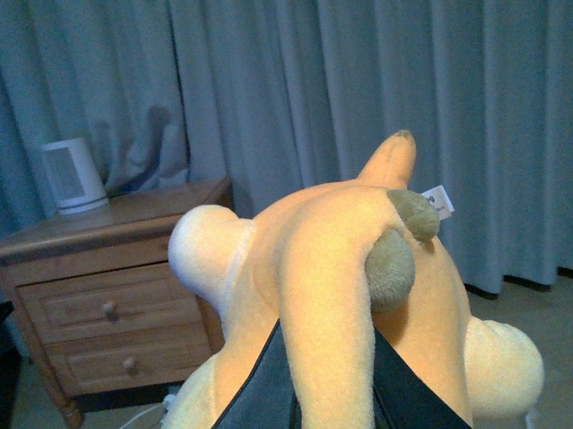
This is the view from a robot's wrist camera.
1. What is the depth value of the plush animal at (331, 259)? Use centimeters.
7.7 centimeters.
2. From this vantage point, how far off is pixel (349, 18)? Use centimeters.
89.7 centimeters.
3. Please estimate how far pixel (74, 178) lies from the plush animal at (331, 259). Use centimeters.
105.3 centimeters.
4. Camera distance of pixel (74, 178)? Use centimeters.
94.9 centimeters.
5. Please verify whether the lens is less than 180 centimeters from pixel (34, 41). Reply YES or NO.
YES.
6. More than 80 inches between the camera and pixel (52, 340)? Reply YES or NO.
NO.
